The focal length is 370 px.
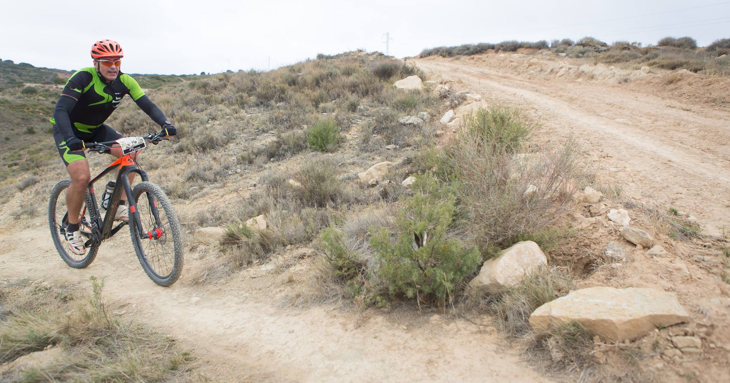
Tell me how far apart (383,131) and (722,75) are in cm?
972

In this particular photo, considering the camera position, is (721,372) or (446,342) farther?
(446,342)

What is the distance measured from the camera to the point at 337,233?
330 cm

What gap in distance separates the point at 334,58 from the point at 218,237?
1977cm

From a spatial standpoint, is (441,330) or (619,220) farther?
(619,220)

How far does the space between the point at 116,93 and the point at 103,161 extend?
25.7ft

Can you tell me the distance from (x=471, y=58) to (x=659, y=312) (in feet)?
74.6

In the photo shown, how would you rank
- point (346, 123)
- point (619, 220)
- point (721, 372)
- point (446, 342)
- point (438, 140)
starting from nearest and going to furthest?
1. point (721, 372)
2. point (446, 342)
3. point (619, 220)
4. point (438, 140)
5. point (346, 123)

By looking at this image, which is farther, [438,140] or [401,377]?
[438,140]

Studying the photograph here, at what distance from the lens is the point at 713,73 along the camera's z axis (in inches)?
414

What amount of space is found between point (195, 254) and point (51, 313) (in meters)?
1.69

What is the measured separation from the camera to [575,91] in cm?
1118

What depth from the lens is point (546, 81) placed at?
14.0 metres

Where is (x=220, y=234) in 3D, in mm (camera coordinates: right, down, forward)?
(-1882, 562, 4822)

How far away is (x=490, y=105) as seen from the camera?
28.7 ft

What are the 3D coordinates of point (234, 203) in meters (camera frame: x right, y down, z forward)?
(-2.14, 0.20, 6.09)

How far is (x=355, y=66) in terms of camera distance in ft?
52.2

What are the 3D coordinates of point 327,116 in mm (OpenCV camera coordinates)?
(-1012, -2032, 10099)

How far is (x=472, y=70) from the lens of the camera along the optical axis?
669 inches

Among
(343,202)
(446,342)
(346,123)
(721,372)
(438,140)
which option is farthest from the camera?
(346,123)

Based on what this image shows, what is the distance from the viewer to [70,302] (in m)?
3.70

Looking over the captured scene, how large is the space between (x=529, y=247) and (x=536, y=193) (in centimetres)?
65

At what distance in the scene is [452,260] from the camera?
2.92m
